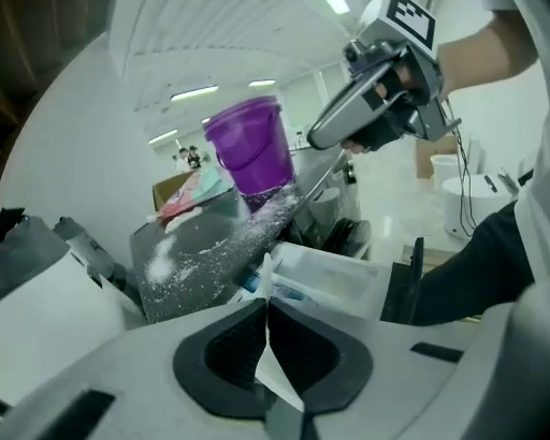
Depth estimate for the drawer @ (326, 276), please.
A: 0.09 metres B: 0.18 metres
B: 0.18 metres

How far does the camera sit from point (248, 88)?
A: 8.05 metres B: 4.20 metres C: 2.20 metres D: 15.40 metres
B: 4.20 metres

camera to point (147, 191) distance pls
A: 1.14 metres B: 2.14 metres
A: 1.14 metres

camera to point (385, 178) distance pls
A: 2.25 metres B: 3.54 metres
A: 2.25 metres

